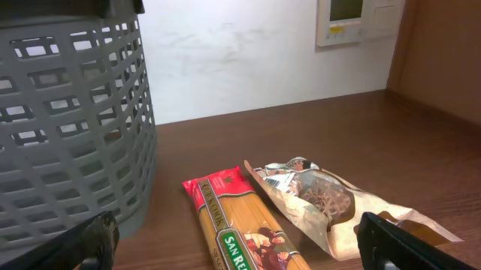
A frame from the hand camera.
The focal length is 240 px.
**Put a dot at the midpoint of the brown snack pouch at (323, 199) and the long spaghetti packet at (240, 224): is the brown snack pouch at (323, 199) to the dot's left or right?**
Right.

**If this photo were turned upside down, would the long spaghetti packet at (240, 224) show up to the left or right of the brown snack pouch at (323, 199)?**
Right.

